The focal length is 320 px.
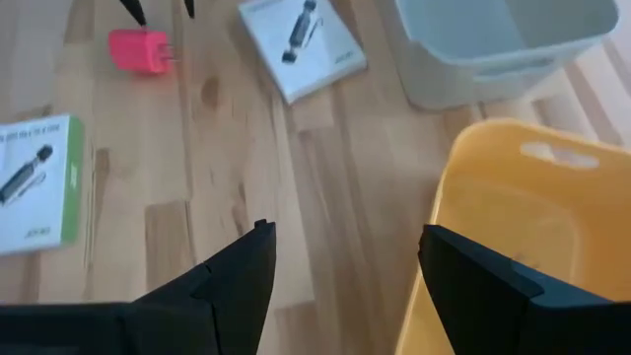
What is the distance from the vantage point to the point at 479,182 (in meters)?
0.259

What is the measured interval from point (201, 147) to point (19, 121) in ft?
0.593

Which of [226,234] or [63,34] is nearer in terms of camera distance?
[226,234]

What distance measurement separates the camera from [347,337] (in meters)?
0.232

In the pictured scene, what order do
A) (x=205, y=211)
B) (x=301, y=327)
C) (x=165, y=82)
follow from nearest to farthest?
(x=301, y=327), (x=205, y=211), (x=165, y=82)

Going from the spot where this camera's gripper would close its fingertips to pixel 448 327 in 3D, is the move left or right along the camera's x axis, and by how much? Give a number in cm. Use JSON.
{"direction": "right", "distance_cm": 2.4}

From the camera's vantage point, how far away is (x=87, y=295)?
248 mm

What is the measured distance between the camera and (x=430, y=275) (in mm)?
95

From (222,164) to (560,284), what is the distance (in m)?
0.252

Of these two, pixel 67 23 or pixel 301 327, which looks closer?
pixel 301 327

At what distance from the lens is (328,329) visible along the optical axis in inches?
9.20

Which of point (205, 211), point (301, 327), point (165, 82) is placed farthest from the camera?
point (165, 82)

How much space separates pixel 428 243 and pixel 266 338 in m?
0.184

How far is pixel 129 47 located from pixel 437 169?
0.290 metres

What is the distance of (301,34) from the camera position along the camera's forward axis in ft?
0.961

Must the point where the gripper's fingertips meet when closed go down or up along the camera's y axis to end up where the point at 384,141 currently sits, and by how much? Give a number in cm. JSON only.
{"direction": "up", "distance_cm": 5.0}

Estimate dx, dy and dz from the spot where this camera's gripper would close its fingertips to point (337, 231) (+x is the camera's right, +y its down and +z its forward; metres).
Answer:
(0.003, 0.024, 0.145)

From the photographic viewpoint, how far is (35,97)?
30.4 centimetres

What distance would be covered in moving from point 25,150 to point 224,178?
0.173 m

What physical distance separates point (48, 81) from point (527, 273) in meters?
0.409

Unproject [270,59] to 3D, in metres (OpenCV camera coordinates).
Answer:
(-0.045, -0.107, 0.288)

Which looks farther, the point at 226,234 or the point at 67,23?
the point at 67,23

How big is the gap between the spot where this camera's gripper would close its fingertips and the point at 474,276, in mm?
44

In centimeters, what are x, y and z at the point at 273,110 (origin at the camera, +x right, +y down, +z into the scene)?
(-4.3, -6.0, 28.8)

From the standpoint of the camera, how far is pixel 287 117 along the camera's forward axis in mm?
285

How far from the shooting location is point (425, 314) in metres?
0.234

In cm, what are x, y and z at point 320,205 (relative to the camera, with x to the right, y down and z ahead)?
(0.0, 2.2, 26.1)
